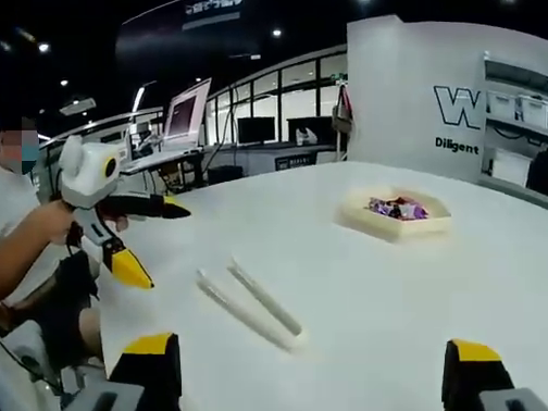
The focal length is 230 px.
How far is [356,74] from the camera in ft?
7.727

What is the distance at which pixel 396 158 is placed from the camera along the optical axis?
7.594ft

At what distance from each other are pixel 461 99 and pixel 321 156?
5.896 ft

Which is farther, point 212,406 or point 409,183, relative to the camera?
point 409,183

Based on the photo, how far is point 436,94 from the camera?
6.135 feet

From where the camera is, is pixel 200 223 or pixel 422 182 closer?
pixel 200 223

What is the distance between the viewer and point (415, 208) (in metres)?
0.343

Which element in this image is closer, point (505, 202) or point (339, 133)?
point (505, 202)

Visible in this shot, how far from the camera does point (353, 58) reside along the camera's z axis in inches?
90.79

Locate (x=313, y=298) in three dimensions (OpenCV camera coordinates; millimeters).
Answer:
(37, 90, 207)

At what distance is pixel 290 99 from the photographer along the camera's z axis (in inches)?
159.52

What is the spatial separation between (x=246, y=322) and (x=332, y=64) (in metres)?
3.985

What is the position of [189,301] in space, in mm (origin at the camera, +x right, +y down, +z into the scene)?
(-92, 96, 214)

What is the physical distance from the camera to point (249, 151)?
2.489 m

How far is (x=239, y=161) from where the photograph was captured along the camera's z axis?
2.655 meters

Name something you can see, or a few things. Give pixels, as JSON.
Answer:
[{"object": "container", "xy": [396, 219]}]

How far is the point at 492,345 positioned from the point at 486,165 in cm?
235.4

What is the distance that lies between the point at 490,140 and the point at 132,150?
6.962m
